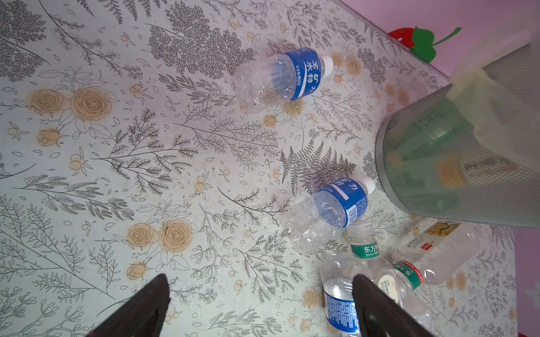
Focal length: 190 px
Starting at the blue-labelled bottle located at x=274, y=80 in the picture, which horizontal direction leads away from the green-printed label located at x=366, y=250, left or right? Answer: Left.
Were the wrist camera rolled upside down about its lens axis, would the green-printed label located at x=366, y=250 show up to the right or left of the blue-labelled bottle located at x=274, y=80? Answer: Left.
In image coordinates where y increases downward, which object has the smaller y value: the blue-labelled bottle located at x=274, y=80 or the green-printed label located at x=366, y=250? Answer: The blue-labelled bottle.
